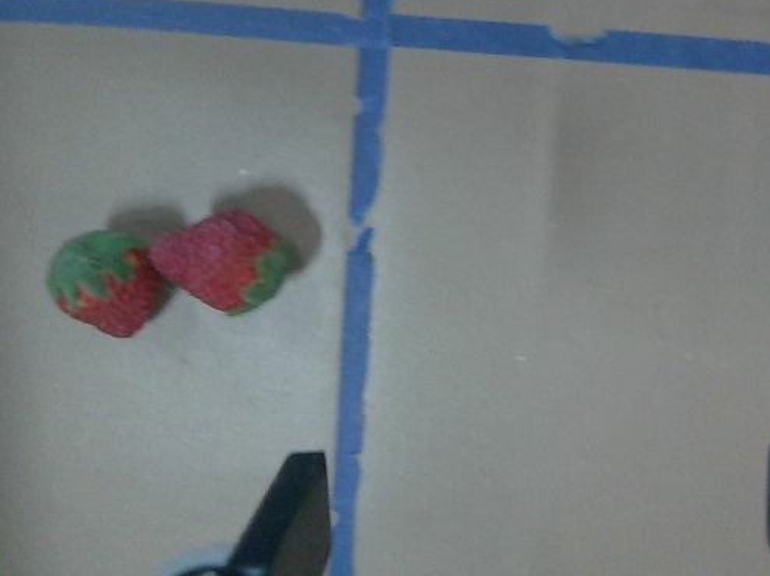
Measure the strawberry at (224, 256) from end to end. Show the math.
Real span ≈ 3.4 cm
Endpoints: (183, 229), (276, 291)
Apparent span = √((276 - 183)² + (291 - 229)²) = 112 px
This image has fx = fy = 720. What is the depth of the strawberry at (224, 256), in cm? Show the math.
Depth = focal length × real span / apparent span = 720 × 3.4 / 112 = 21.9 cm
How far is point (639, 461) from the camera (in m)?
0.248
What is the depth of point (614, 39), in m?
0.218
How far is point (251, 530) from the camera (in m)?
0.116
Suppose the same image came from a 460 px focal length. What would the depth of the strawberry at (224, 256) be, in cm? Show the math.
Depth = focal length × real span / apparent span = 460 × 3.4 / 112 = 14.0 cm
